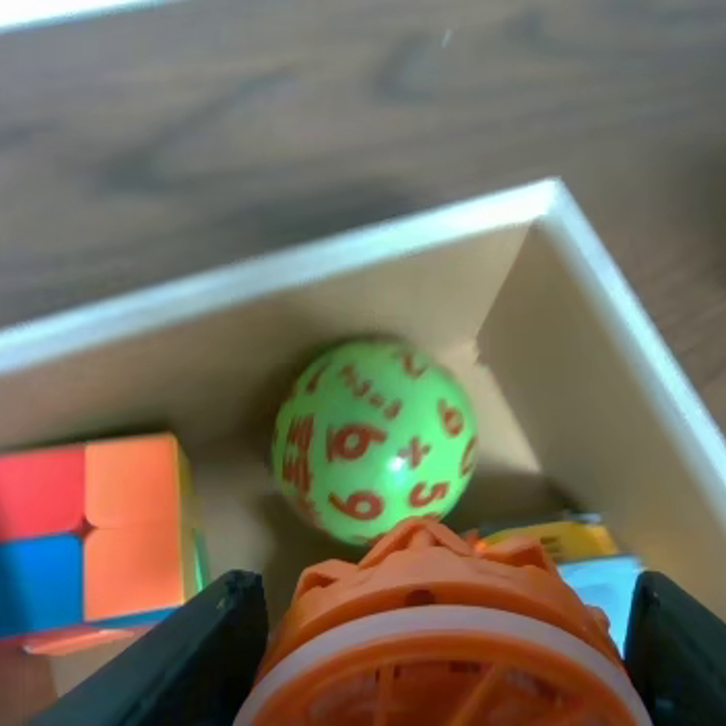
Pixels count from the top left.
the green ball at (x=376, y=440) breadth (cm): 5.9
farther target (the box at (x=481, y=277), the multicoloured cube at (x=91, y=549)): box
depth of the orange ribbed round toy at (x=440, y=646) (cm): 7.4
